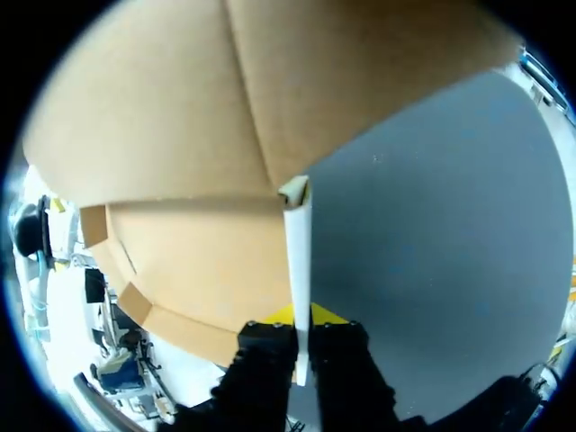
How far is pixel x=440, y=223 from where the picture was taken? About 0.151 m.
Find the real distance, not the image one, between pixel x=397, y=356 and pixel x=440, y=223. About 0.141 m.
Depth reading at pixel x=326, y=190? About 0.210 m.
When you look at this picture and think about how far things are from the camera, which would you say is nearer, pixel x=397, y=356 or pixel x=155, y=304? Pixel x=397, y=356.
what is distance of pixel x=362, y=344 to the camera About 0.063 m.
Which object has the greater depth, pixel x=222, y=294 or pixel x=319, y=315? Pixel x=222, y=294.
